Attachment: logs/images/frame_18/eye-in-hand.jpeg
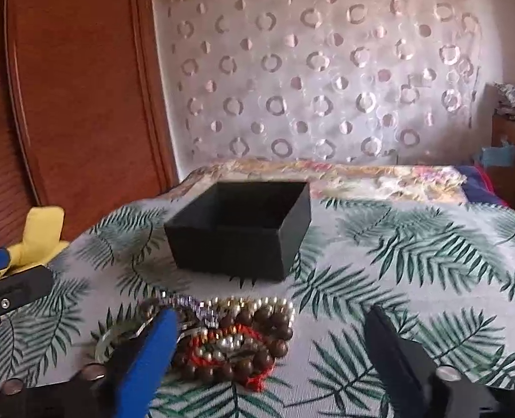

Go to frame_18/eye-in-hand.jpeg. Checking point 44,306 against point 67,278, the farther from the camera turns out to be point 67,278.
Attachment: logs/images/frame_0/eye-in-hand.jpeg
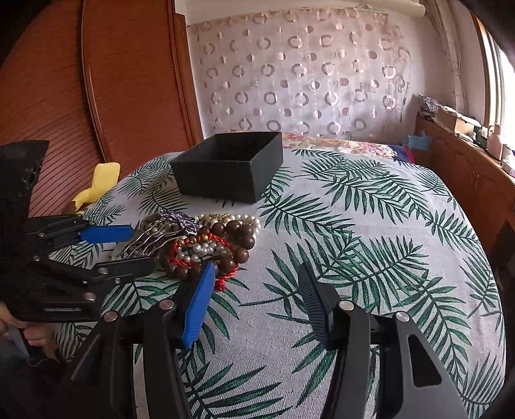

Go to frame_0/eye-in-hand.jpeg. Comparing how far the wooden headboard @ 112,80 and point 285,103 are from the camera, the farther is point 285,103.
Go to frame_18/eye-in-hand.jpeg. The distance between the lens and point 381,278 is 26.9 cm.
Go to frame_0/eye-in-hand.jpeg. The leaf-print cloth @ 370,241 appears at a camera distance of 17.2 cm.
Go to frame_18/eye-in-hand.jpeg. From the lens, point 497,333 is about 17.4 cm away.
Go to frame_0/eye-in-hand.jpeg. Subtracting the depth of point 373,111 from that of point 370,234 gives -135.7 cm.
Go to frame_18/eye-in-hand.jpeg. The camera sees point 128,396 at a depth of 6.6 cm.
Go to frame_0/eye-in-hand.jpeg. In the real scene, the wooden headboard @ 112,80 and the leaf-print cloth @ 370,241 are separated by 118.6 cm, point to point.
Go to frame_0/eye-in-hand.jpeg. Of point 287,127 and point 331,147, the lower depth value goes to point 331,147.
